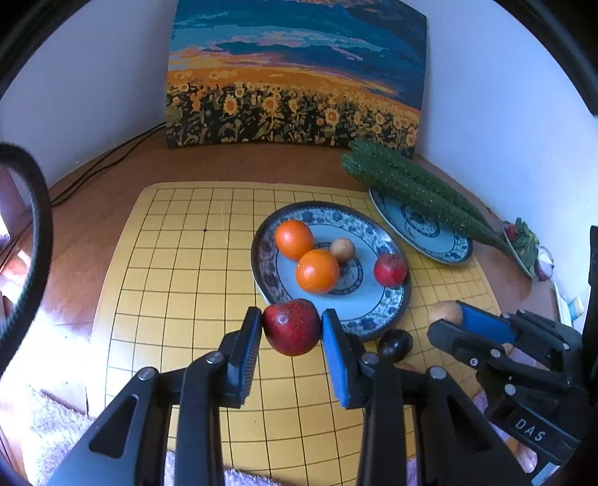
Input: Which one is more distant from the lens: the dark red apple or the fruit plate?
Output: The fruit plate
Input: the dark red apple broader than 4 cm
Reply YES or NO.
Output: NO
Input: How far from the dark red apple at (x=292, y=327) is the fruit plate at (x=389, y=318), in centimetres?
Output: 10.4 cm
